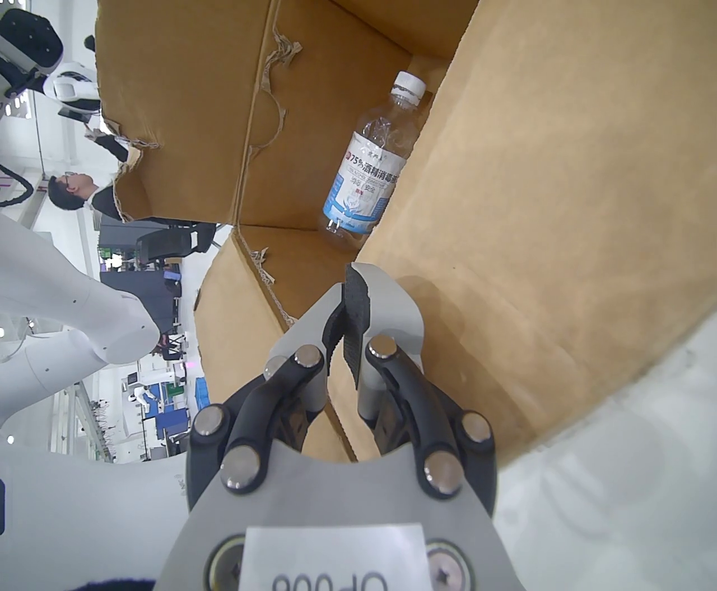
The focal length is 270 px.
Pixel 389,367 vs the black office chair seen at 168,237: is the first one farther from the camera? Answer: No
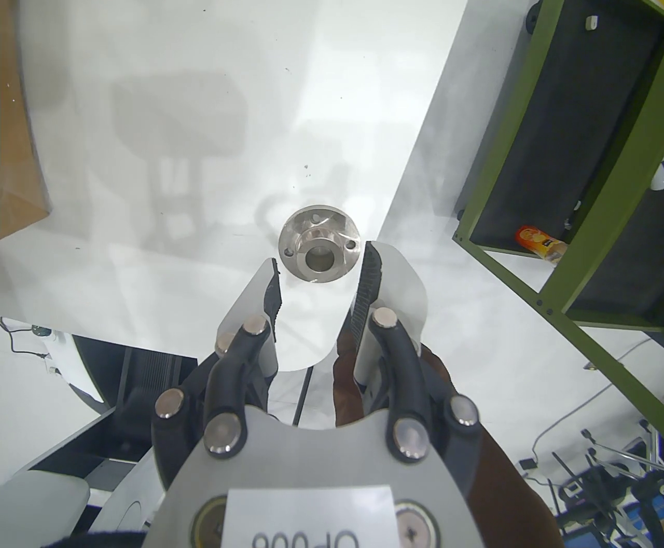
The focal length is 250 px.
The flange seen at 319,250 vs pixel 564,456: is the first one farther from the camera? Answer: No
